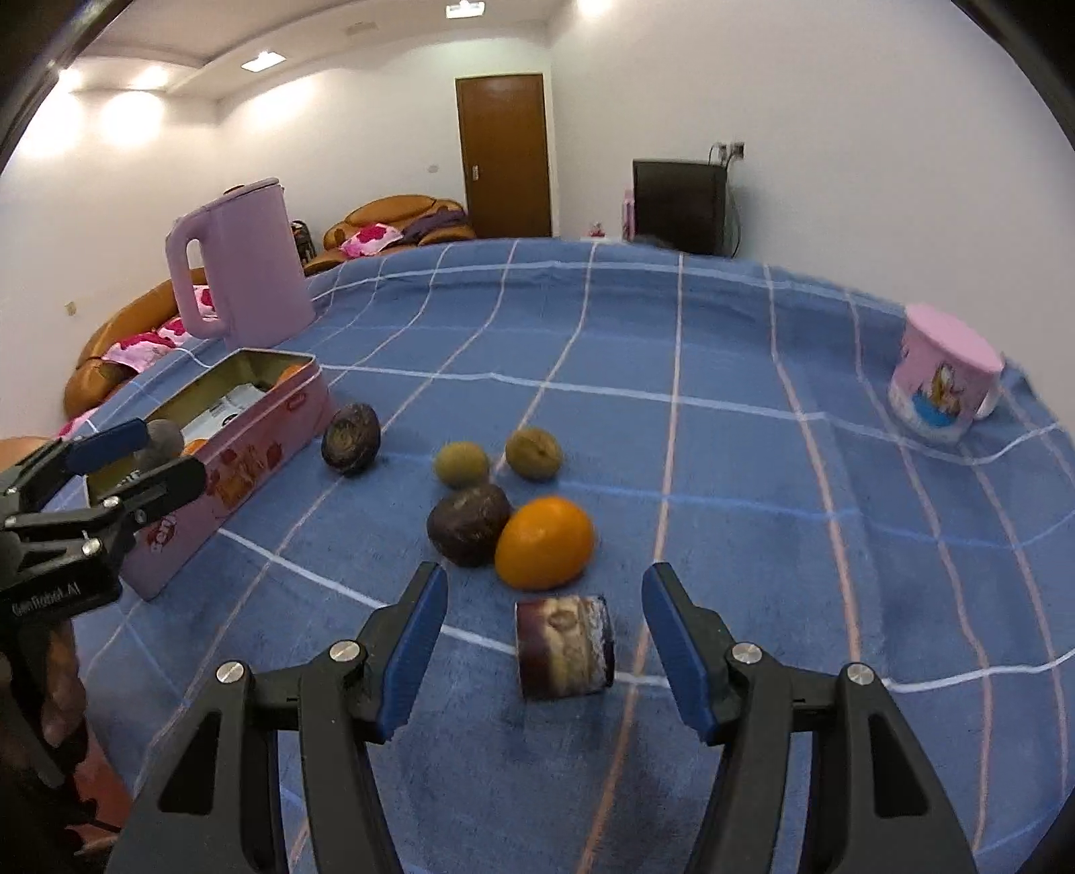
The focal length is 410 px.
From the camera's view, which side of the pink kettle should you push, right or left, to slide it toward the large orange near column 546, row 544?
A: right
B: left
B

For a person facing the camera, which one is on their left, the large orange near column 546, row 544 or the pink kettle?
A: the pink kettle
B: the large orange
B

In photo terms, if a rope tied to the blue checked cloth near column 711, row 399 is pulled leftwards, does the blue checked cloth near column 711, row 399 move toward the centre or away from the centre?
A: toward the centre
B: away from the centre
A

